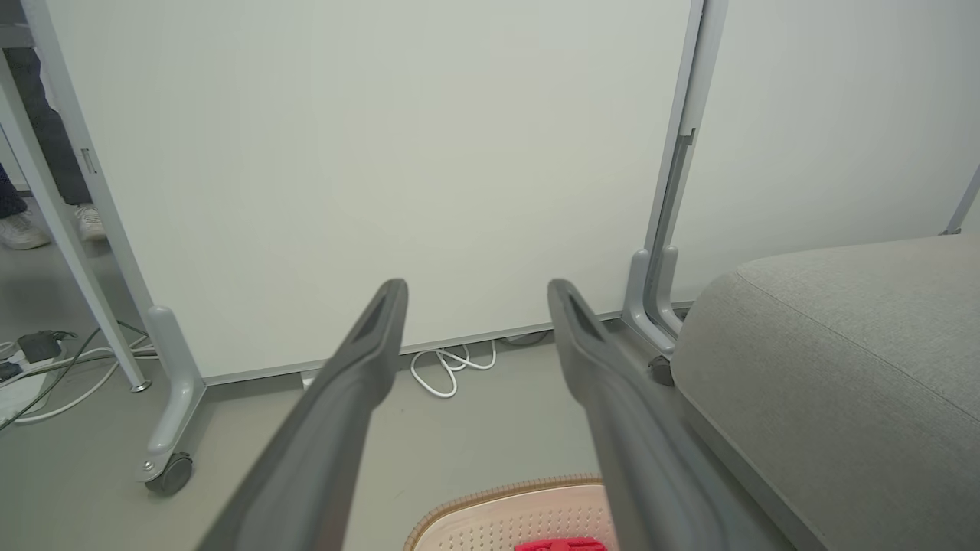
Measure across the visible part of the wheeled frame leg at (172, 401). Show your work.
Physical size: about 27.8 cm
Edge pixels: (165, 494), (178, 323)
Size in pixels = sqrt((178 - 165)^2 + (494 - 323)^2) = 171 px
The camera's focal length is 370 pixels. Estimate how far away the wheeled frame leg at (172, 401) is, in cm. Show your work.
Distance = focal length * physical size / size in pixels = 370 * 27.8 / 171 = 60.2 cm
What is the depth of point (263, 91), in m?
0.538
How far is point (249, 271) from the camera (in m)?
0.644
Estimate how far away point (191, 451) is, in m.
0.646
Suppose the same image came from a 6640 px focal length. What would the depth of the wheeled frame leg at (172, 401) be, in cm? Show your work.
Distance = focal length * physical size / size in pixels = 6640 * 27.8 / 171 = 1079.5 cm
